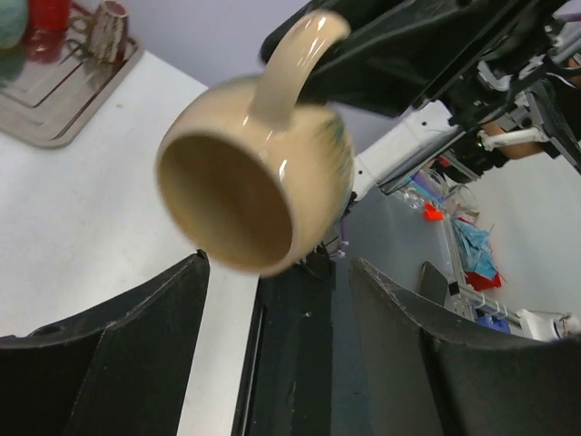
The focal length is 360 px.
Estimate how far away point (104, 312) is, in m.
0.087
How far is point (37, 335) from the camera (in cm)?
7.1
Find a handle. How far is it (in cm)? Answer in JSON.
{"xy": [320, 29], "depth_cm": 14.0}
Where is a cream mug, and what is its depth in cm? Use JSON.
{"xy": [247, 195], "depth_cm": 20.1}
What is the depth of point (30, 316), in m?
0.395
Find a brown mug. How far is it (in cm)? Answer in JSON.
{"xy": [105, 29], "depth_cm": 59.8}
